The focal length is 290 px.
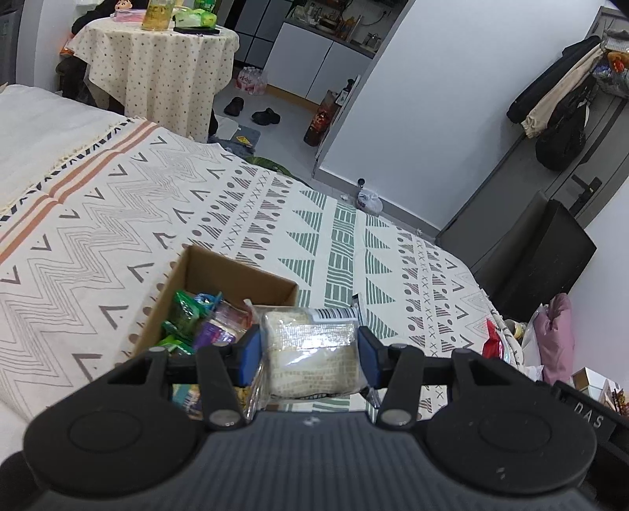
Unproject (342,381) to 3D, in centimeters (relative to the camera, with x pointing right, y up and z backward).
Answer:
(1.6, -5.9, -13.5)

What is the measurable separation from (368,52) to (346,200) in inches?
63.68

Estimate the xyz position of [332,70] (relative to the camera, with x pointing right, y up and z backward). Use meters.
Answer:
(0.198, 1.702, -2.191)

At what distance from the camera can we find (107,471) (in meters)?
0.04

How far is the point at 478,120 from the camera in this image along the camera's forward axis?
1.27 m

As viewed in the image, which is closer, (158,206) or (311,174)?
(158,206)

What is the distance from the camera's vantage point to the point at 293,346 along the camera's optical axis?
0.447ft

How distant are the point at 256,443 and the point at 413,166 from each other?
1718mm

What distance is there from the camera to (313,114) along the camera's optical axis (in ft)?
7.78

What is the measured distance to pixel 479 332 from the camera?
1.995 feet

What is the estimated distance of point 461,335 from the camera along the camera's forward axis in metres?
0.59

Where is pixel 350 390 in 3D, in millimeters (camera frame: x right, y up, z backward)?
(20, -64, -135)

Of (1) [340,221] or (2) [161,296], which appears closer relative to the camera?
(2) [161,296]

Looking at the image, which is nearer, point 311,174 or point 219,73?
point 219,73

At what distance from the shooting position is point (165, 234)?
459mm

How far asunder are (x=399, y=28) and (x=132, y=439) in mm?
1585

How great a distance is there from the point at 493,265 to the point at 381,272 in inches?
17.46

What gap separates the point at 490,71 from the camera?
1.05 meters

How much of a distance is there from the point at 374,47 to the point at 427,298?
271.7 cm

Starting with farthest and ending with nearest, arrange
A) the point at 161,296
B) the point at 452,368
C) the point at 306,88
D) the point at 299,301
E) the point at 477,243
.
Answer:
the point at 306,88 > the point at 477,243 > the point at 299,301 > the point at 161,296 > the point at 452,368

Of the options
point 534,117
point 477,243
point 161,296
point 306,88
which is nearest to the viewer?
point 161,296

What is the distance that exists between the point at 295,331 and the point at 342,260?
1.549 ft

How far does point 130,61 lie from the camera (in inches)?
21.63
